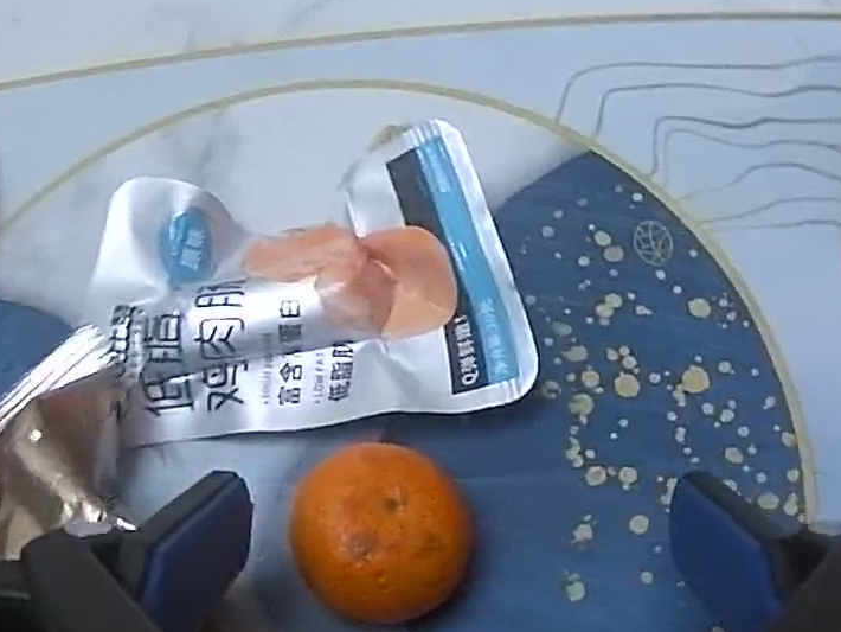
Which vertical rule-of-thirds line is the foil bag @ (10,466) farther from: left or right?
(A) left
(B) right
(B)
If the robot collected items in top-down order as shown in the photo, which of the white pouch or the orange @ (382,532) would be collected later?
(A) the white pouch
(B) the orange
(B)
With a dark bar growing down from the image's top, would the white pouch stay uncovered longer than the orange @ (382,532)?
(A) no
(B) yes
(A)
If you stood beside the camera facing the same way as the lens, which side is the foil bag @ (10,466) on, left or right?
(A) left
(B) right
(A)
